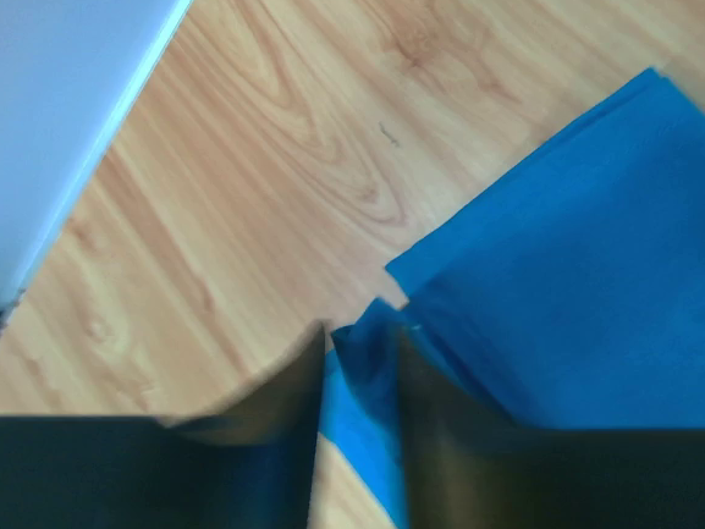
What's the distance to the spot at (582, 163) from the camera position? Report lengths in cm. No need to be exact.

17 centimetres

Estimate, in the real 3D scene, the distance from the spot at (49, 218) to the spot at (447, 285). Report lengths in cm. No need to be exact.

33 centimetres

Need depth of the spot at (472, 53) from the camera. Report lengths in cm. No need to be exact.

18 centimetres

